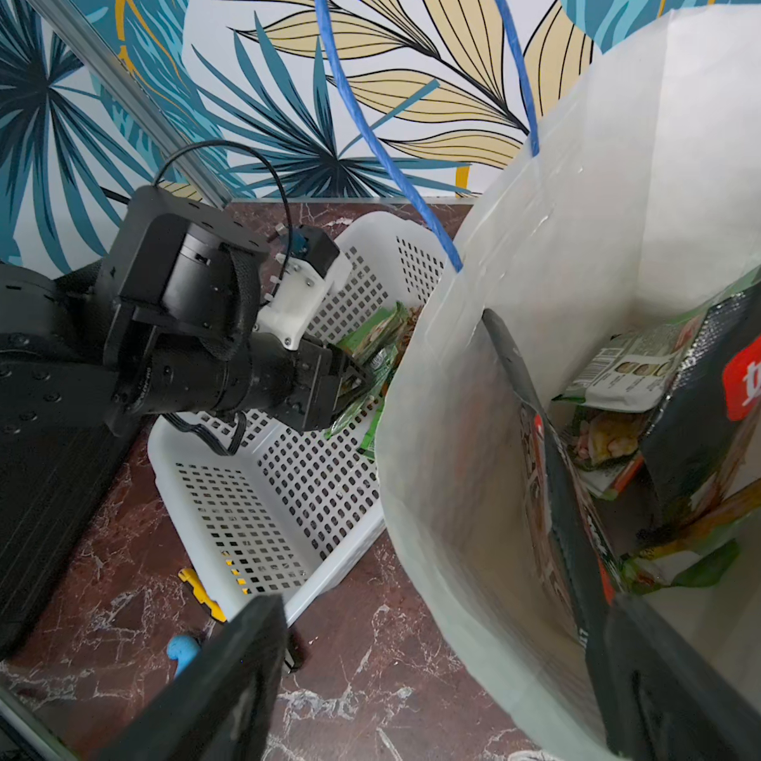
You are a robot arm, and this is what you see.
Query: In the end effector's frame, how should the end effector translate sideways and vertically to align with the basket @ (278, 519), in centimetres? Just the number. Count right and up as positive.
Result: -18.1, -24.8
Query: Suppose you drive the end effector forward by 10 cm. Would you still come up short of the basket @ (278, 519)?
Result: Yes
